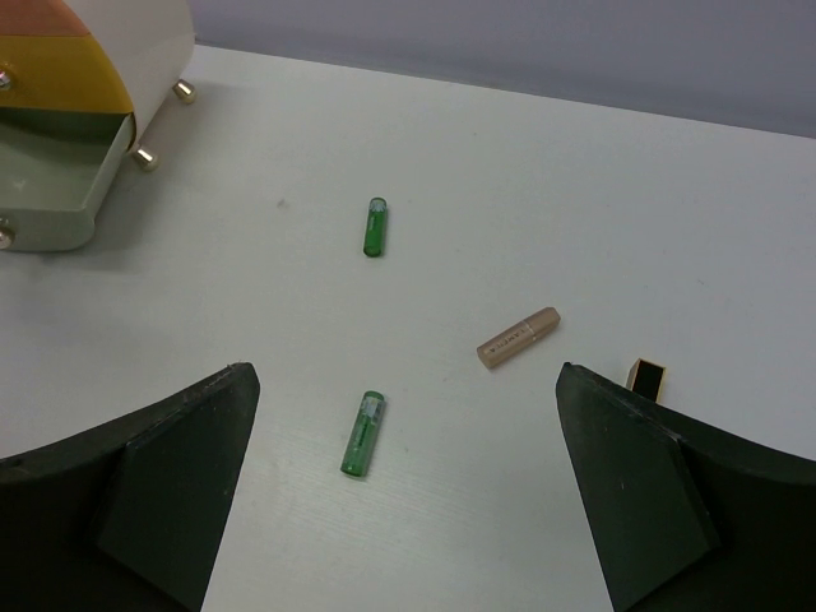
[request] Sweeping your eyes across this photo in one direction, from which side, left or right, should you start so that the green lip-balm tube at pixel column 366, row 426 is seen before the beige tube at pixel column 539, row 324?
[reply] Left
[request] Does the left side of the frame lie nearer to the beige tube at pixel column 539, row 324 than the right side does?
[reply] No
